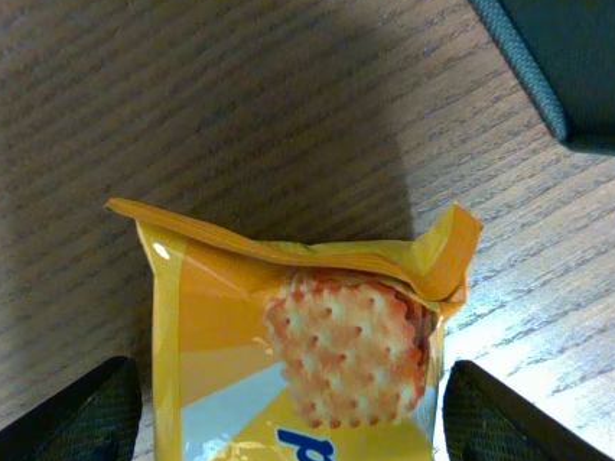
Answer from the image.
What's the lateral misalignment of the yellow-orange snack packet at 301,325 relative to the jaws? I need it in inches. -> 0.1 inches right
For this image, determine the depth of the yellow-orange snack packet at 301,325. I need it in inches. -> Approximately 2.9 inches
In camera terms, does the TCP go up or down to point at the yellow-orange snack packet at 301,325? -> Up
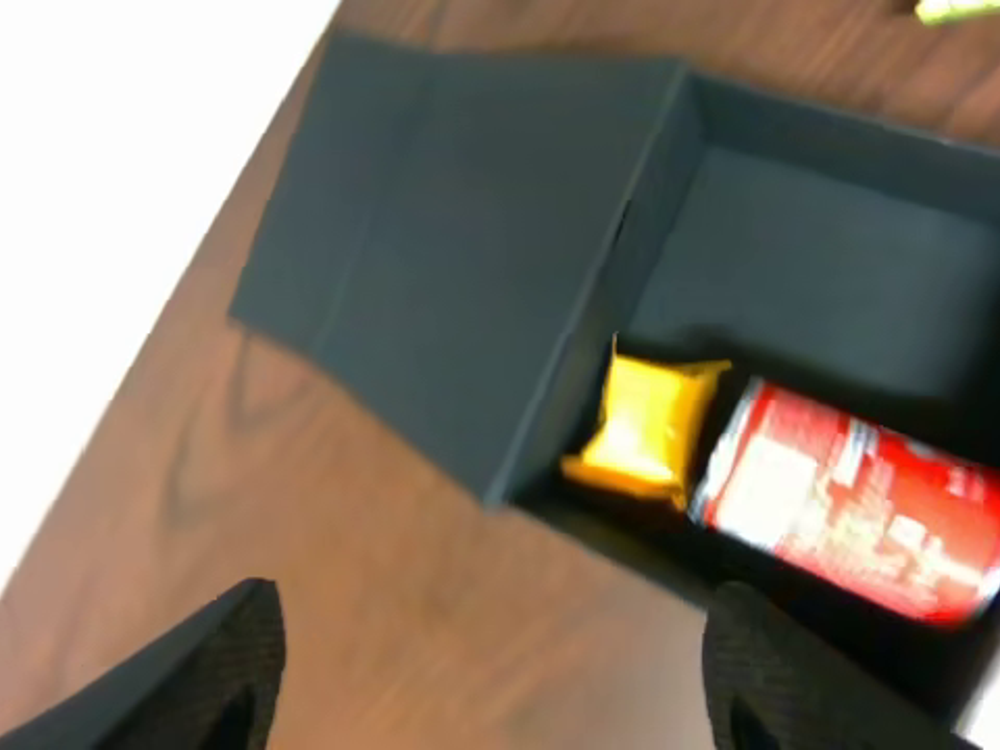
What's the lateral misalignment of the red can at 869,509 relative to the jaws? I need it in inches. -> 5.5 inches right
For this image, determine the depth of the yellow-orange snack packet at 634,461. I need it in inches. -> Approximately 12.6 inches
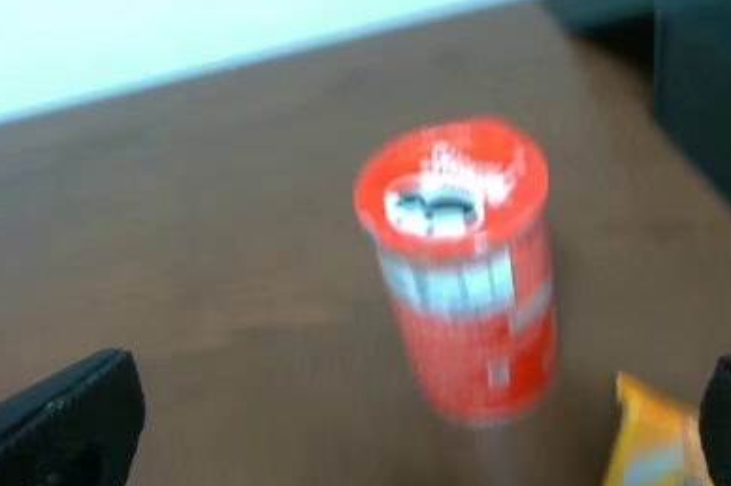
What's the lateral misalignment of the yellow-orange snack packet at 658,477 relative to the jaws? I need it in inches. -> 3.2 inches right
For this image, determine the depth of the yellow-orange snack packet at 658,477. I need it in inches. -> Approximately 7.9 inches
